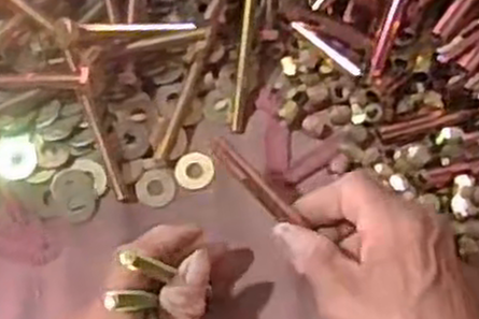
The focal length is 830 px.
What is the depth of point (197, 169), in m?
0.527
